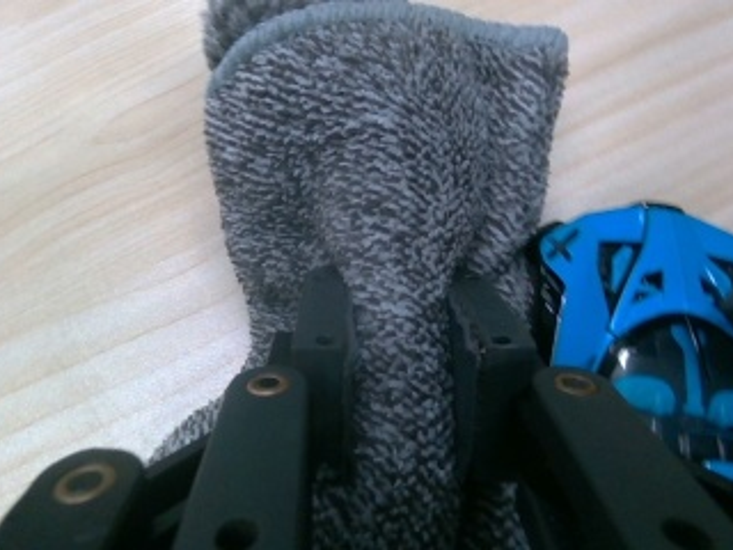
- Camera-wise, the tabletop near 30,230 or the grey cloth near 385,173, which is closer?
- The nearer one is the grey cloth.
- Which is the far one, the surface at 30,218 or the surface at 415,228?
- The farther one is the surface at 30,218.
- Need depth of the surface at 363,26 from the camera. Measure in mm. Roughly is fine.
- Maybe 87 mm.
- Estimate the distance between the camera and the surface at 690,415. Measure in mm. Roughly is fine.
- 100 mm.
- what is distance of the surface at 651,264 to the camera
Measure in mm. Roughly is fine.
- Somewhere near 114 mm.
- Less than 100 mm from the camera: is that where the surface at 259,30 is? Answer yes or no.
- Yes.
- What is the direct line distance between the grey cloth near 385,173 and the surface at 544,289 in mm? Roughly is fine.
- 46 mm
